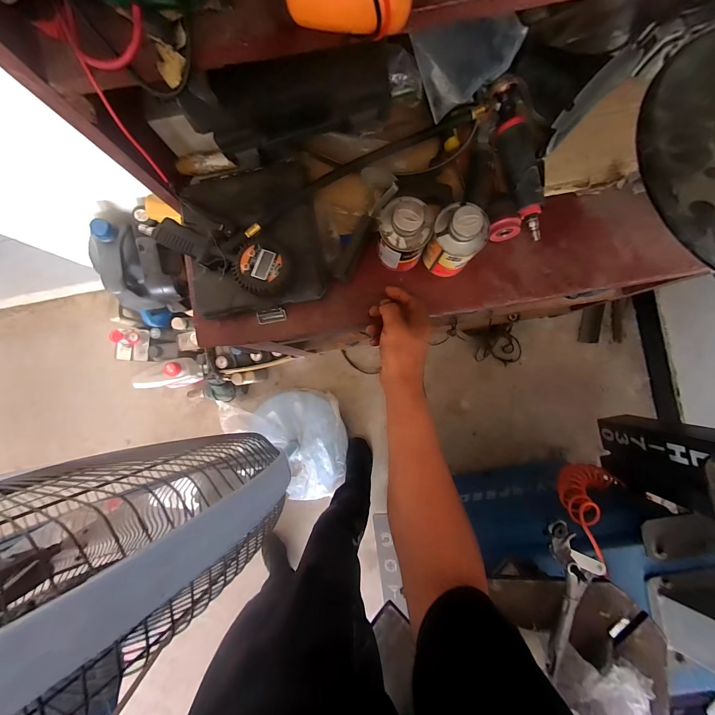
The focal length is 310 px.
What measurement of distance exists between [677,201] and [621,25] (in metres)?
0.42

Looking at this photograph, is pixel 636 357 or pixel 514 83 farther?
pixel 636 357

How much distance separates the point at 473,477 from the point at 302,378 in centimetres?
73.8

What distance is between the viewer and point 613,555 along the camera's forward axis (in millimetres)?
769

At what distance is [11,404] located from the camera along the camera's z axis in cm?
128.6

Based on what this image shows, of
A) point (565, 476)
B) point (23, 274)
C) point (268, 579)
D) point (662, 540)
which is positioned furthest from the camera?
point (23, 274)

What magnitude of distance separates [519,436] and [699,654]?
667mm

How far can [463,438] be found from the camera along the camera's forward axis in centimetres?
123.9

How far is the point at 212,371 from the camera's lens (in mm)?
1035

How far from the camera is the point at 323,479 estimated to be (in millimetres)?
1182

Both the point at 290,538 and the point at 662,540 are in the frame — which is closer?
the point at 662,540

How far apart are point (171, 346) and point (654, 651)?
1.40 m

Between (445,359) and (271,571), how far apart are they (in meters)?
1.03

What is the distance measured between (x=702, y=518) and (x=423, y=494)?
0.75 meters

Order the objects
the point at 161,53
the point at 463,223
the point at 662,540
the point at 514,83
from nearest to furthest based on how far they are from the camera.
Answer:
the point at 161,53
the point at 463,223
the point at 514,83
the point at 662,540

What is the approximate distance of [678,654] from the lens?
0.68 metres

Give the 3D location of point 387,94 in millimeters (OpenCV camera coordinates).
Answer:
(35, -305, 364)

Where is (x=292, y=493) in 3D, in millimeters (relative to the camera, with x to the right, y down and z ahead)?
(-248, 521, 1196)

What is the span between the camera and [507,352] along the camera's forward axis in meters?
1.21

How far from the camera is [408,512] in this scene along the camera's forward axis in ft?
1.25

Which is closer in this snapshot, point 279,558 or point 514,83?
point 514,83

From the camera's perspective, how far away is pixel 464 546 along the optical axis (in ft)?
1.16

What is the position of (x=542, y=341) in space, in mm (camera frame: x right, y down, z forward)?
(719, -61, 1218)
